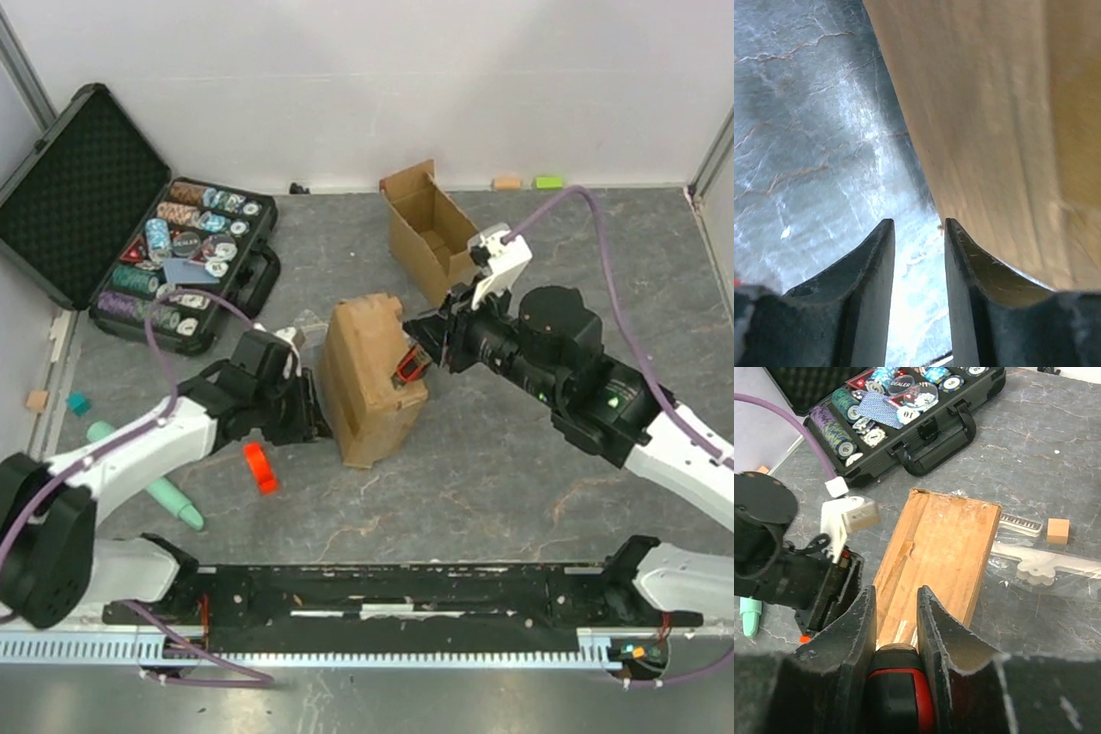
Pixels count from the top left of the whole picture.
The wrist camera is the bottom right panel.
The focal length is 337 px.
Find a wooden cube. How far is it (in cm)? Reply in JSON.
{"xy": [1058, 530], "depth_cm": 42.1}
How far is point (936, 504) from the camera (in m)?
0.271
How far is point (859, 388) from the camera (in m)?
0.617
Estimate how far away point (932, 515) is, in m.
0.270
